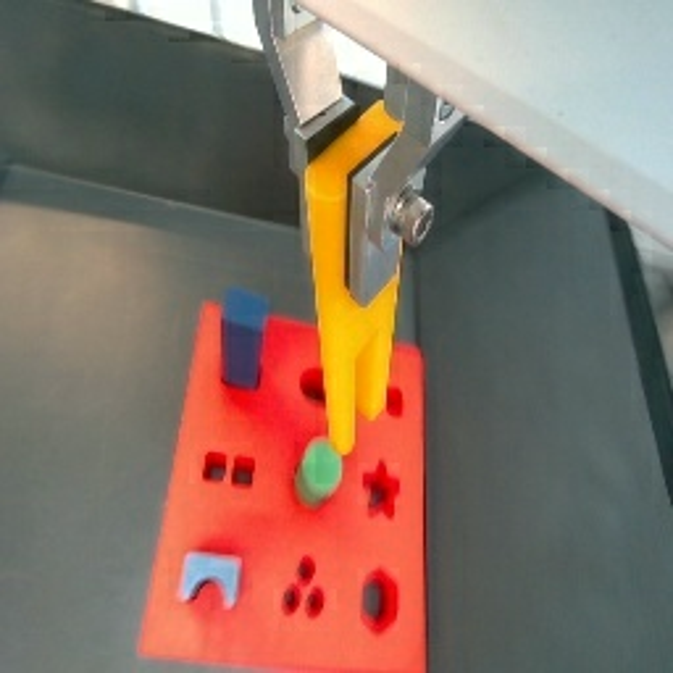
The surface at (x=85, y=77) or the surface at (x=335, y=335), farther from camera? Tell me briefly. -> The surface at (x=85, y=77) is more distant.
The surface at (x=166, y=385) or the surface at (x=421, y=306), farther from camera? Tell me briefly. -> The surface at (x=421, y=306) is more distant.
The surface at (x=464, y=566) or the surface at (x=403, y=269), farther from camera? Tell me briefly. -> The surface at (x=403, y=269) is more distant.
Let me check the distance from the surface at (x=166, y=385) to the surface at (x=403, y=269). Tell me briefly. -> Close to 0.304 meters.
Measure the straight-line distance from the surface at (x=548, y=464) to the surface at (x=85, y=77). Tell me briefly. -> That's roughly 0.523 meters.
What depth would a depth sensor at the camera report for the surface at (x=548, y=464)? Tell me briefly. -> It's about 0.371 meters away.
